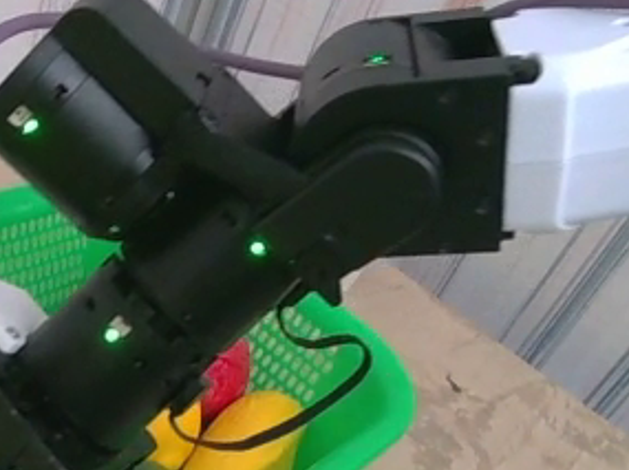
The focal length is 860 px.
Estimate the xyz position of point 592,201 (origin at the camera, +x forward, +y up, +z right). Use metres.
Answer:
(0.267, 0.009, 0.079)

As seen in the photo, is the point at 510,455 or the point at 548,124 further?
the point at 510,455

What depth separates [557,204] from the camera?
26.6cm

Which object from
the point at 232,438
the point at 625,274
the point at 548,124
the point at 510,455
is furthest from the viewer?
the point at 625,274

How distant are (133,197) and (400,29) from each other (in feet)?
0.34

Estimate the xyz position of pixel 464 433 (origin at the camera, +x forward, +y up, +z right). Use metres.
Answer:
(0.667, -0.151, 0.112)

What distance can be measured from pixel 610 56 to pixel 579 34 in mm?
17

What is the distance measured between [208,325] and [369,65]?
10.1 centimetres

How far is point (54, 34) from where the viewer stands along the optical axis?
271mm

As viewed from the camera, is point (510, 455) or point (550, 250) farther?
point (550, 250)

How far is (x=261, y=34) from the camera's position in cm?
92.9

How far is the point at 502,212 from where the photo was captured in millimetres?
268

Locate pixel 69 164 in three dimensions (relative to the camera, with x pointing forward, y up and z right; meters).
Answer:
(0.278, 0.023, -0.080)

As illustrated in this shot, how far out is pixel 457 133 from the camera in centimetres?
26.0

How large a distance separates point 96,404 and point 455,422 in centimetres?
42.8

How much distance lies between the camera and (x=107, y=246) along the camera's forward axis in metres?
0.59

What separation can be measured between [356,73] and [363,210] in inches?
1.67

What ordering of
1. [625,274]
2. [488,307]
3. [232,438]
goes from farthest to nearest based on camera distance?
[488,307] → [625,274] → [232,438]

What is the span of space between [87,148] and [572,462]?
54.0 cm

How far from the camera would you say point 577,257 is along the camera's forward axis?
813 mm

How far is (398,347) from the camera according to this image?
72.9 cm

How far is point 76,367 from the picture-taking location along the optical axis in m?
0.29
